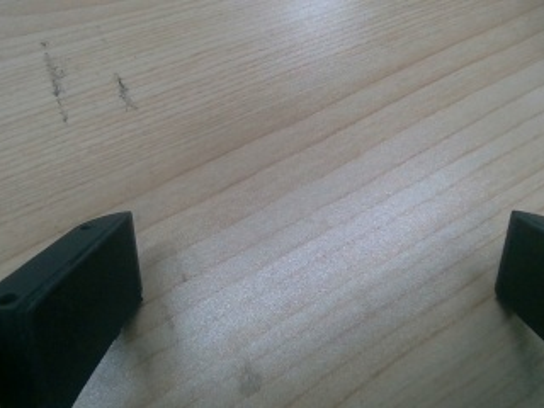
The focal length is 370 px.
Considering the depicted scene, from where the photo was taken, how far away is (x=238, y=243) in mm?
104

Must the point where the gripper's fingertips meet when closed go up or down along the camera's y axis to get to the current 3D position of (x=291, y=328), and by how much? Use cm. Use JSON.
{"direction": "down", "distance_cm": 2.4}

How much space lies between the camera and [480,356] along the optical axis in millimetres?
89

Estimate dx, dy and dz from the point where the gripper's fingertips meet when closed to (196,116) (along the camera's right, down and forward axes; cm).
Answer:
(-3.7, -3.7, 1.1)

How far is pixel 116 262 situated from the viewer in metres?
0.077

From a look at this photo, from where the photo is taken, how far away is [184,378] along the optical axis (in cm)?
9.0

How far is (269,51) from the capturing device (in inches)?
5.40

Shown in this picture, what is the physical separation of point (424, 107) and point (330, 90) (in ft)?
0.106

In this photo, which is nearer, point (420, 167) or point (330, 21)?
point (420, 167)

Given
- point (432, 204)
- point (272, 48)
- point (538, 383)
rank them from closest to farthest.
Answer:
point (538, 383)
point (432, 204)
point (272, 48)

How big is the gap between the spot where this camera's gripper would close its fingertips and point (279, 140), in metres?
0.030

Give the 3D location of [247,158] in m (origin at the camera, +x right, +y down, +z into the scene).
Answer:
(-0.008, -0.014, 0.117)

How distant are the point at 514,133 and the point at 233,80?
3.78 inches

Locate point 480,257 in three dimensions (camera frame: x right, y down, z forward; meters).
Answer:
(0.058, 0.015, 0.100)

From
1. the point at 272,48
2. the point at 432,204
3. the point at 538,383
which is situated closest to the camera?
the point at 538,383

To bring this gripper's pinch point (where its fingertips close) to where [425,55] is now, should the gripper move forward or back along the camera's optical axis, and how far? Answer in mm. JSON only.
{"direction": "forward", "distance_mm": 22}

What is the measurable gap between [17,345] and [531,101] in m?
0.155

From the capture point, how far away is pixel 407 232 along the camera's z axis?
104 millimetres

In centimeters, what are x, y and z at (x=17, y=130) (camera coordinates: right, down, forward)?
(-8.4, -2.5, 12.3)

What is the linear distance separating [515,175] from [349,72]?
0.212ft

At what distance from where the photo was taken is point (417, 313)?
9.5 centimetres

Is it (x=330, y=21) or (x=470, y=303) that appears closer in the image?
(x=470, y=303)

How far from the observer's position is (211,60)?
0.445ft

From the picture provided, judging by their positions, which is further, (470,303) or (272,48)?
(272,48)

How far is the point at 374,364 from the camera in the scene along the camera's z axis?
0.294 ft

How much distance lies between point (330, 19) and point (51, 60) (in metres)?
0.106

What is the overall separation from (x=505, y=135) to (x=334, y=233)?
68 millimetres
